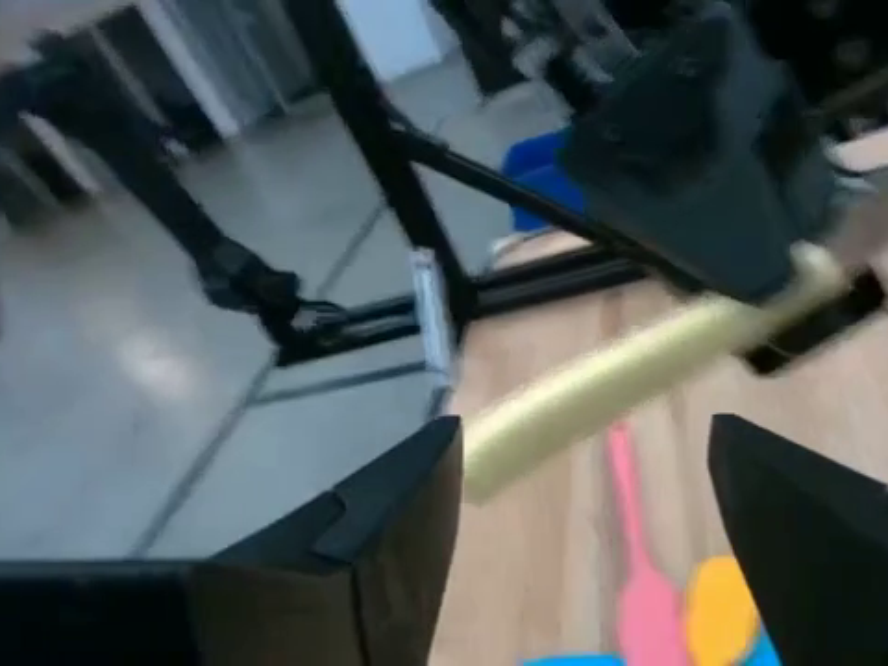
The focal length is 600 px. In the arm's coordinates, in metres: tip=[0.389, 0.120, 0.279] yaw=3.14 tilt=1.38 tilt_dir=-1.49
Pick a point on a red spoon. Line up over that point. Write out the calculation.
Red spoon: at (644, 628)
Going straight down, the gripper lands: below the picture
Offset right in the picture ≈ -0.046 m
Offset up in the picture ≈ 0.127 m
Picture right, in the arm's axes = (cos(yaw), sin(yaw)) = (cos(3.14), sin(3.14)) = (-1.000, 0.002)
Picture up, in the arm's axes = (-sin(yaw), cos(yaw)) = (-0.002, -1.000)
Move = offset right × picture right + offset up × picture up = -0.046 × (-1.000, 0.002) + 0.127 × (-0.002, -1.000) = (0.046, -0.127) m
Target = tip + move = (0.389, 0.120) + (0.046, -0.127) = (0.435, -0.007) m
Distance to move = √(0.046² + (-0.127)²) = 0.135 m
Already lined up (within 0.02 m)? 0.135 ≥ 0.02, so no
